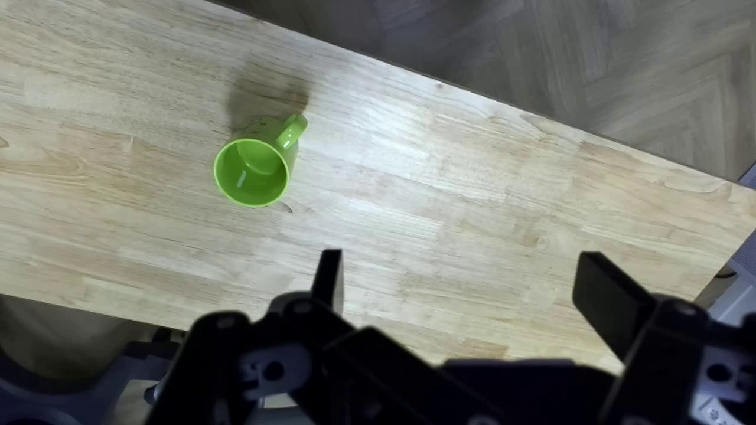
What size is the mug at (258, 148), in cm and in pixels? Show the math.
Real size ≈ 11.4 cm
Opposite edges: (241, 204), (269, 116)
Size in the image = √((269 − 241)² + (204 − 116)²) = 92 px
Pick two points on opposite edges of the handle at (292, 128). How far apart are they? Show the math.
Real size ≈ 4.6 cm
Opposite edges: (280, 147), (301, 115)
Size in the image = √((301 − 280)² + (147 − 115)²) = 38 px
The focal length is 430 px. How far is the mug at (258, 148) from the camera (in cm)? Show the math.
Depth = focal length × real size ÷ size in the image = 430 × 11.4 ÷ 92 = 53.3 cm
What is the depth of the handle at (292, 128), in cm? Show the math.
Depth = focal length × real size ÷ size in the image = 430 × 4.6 ÷ 38 = 52.1 cm
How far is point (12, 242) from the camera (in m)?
0.635
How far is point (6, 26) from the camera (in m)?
0.498
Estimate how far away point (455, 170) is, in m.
0.609
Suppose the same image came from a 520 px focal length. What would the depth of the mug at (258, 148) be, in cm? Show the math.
Depth = focal length × real size ÷ size in the image = 520 × 11.4 ÷ 92 = 64.4 cm
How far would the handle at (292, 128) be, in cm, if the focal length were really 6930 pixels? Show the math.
Depth = focal length × real size ÷ size in the image = 6930 × 4.6 ÷ 38 = 838.9 cm
